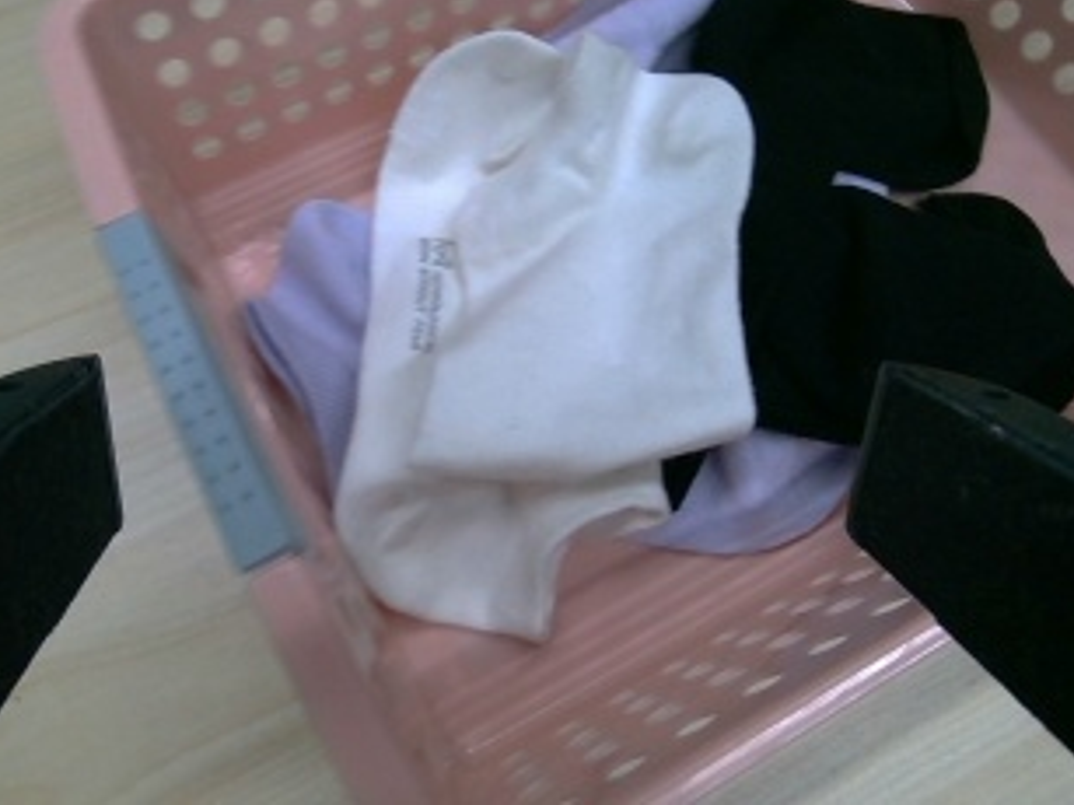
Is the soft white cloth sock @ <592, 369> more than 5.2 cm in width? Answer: Yes
